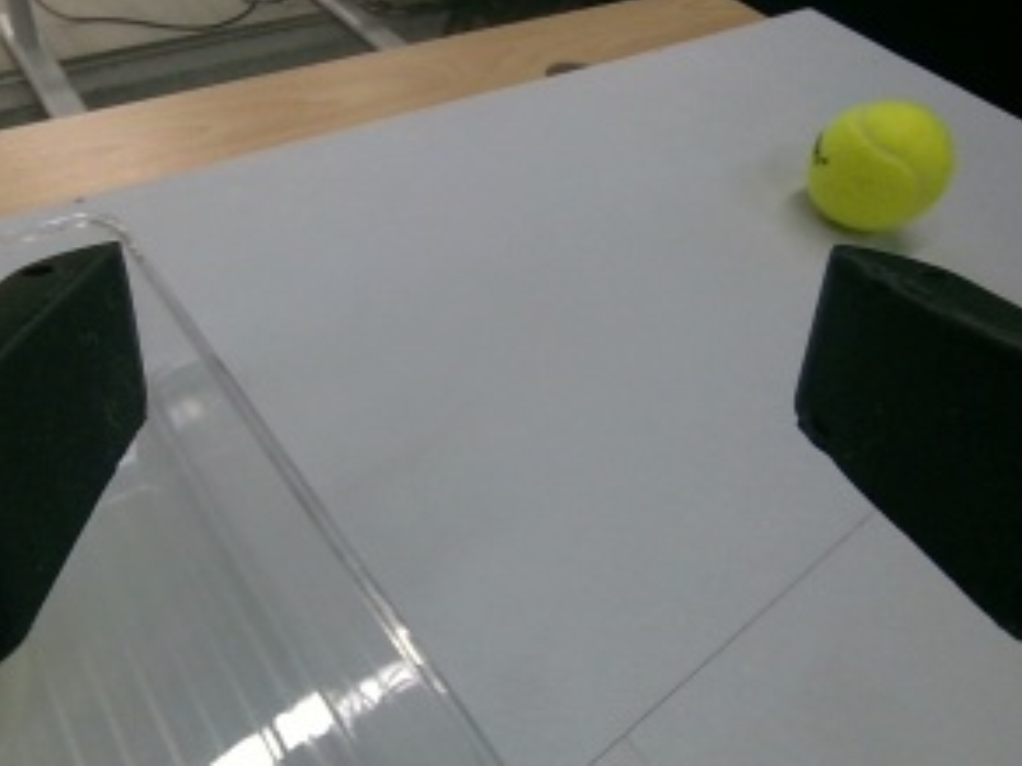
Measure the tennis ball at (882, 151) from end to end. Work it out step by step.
Physical size: about 6.5 cm
Endpoints: (882, 99), (882, 229)
Apparent size = 229 - 99 = 130 px
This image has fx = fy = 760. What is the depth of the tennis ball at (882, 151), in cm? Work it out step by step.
Depth = focal length * physical size / apparent size = 760 * 6.5 / 130 = 38.0 cm
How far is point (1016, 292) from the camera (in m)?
0.39
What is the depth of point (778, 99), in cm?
50.8
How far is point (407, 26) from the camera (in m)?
2.01
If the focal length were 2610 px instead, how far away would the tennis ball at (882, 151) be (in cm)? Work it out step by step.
Depth = focal length * physical size / apparent size = 2610 * 6.5 / 130 = 130.5 cm
